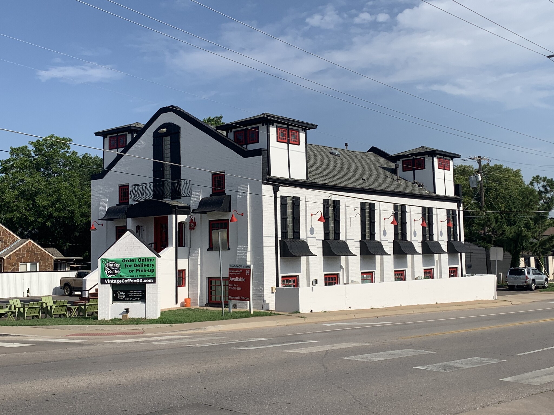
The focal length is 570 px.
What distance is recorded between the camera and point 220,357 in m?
13.0

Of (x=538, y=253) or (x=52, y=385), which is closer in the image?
(x=52, y=385)

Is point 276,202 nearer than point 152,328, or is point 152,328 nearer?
point 152,328

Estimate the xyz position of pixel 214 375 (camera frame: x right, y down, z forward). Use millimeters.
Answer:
(-1142, 3102, 10531)

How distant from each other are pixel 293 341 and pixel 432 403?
320 inches

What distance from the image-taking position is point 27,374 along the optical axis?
1084 centimetres

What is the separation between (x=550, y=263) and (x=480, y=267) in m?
8.89

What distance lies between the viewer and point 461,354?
43.8 feet

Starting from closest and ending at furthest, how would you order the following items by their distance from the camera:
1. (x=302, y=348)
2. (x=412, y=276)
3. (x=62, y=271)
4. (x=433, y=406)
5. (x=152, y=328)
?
(x=433, y=406) → (x=302, y=348) → (x=152, y=328) → (x=412, y=276) → (x=62, y=271)

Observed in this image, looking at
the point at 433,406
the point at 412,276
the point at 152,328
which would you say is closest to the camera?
the point at 433,406

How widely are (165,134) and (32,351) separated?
21074 mm

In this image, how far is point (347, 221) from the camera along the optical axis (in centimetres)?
3438

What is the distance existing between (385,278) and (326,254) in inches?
226

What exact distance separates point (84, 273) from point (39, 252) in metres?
9.22

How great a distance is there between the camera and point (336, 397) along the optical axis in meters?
8.88

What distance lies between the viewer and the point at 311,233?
32094mm

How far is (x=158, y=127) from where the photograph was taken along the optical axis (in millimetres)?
34469

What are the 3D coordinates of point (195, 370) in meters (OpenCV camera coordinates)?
(-1.59, 3.18, 11.20)

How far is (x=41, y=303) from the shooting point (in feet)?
87.7

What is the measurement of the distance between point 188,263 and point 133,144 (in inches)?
350

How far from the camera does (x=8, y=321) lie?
78.3ft

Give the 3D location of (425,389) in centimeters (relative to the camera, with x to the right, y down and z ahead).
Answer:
(245, 301, 946)
